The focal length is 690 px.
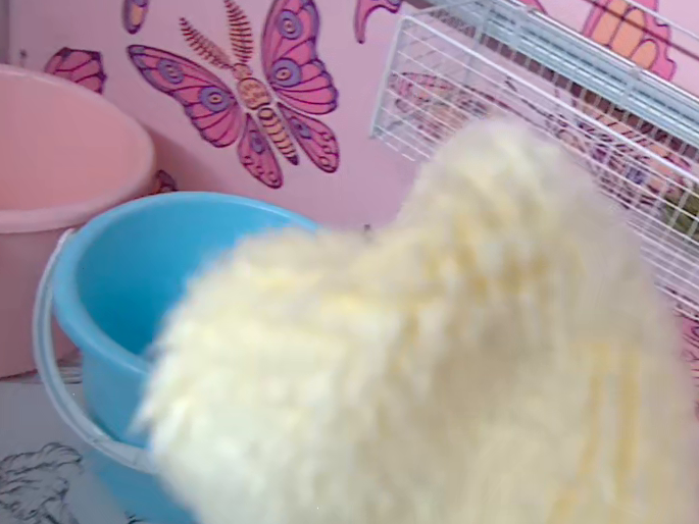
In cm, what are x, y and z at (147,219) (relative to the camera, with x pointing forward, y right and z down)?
(61.9, -14.7, -3.2)

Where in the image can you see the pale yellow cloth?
(445, 504)

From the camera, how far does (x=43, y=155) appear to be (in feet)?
2.422

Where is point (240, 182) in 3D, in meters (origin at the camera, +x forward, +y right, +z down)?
(0.799, -0.102, -0.079)

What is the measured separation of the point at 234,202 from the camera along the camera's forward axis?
63.2 cm

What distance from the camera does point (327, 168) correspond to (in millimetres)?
731

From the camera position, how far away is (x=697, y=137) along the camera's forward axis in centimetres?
48.9

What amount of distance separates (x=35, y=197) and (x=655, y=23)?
1.892 feet

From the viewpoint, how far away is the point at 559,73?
0.529m

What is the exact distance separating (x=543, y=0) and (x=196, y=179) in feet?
1.421

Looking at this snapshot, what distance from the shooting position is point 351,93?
2.240 ft

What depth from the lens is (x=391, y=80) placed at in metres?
0.607

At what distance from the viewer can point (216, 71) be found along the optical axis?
75.9 cm
